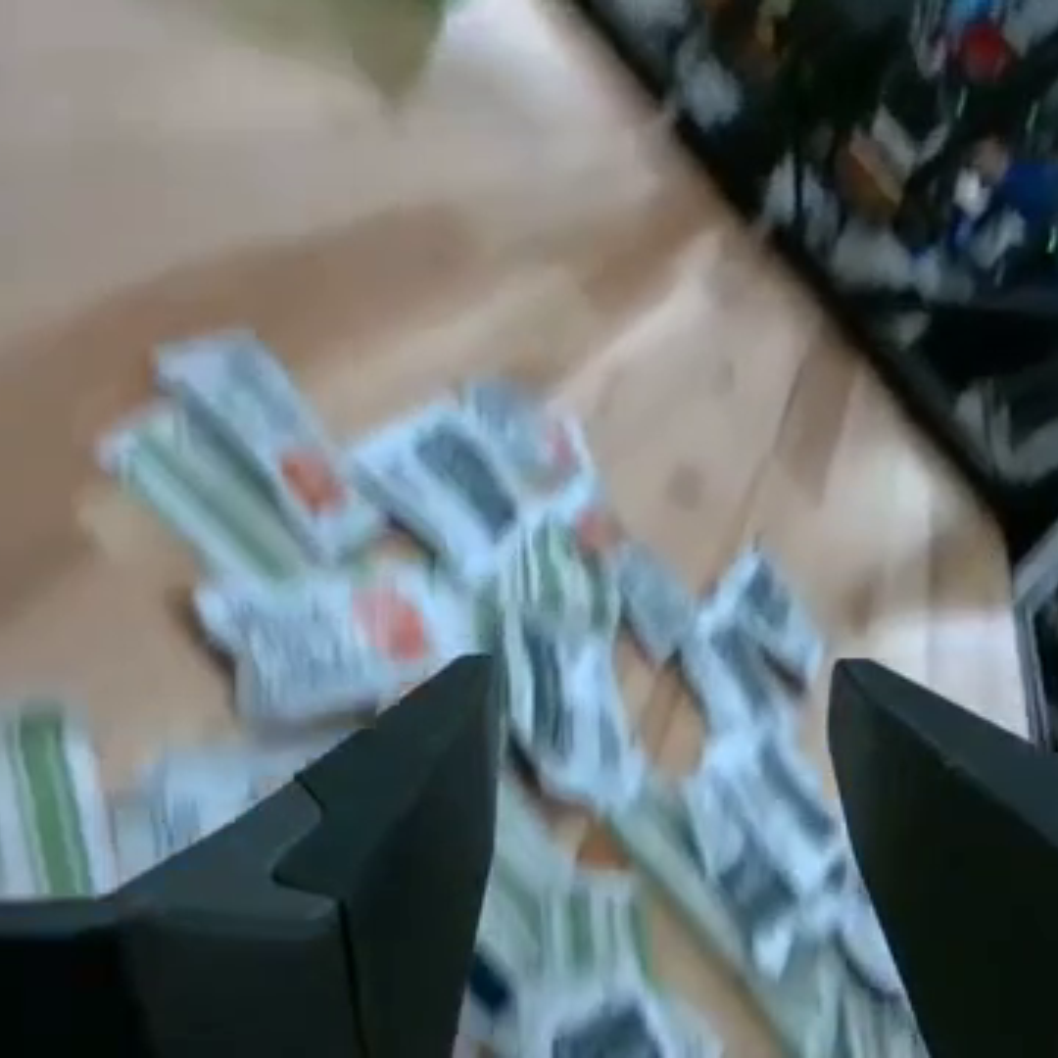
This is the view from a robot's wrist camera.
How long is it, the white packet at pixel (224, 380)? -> about 6.6 centimeters
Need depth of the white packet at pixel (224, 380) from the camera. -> about 22.9 centimeters
